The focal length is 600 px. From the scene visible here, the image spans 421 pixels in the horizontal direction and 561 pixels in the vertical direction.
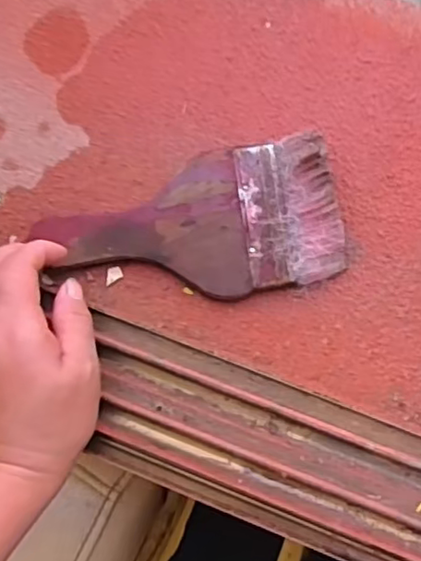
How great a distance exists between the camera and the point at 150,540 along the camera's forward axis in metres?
0.873

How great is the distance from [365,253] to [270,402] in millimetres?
110

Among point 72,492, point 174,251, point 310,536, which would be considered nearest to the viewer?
point 310,536

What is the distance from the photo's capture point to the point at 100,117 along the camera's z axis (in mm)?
407

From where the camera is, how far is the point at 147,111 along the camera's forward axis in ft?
1.326

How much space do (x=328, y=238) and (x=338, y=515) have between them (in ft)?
0.533

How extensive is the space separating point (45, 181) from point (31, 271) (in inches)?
3.73

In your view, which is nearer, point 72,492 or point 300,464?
point 300,464

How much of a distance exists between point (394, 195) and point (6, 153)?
0.844 ft

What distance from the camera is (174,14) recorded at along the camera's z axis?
40.5 cm

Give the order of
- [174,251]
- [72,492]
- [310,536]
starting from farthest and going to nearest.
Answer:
[72,492] → [174,251] → [310,536]

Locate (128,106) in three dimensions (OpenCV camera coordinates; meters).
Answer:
(-0.053, -0.115, 0.405)

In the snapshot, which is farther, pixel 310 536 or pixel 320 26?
pixel 320 26

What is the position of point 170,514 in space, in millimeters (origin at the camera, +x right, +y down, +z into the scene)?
(-57, 344, 899)

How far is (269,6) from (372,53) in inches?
2.94

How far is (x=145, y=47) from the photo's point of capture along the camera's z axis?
40.7 centimetres

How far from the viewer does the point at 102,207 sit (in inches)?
15.81

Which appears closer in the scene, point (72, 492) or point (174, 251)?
point (174, 251)

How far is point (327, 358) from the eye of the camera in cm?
37.0

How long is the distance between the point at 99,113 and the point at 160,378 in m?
0.178

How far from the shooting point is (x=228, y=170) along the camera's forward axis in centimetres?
37.6

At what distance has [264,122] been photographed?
1.275 feet

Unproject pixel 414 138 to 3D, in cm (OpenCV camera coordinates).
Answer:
(12.9, -9.0, 37.1)
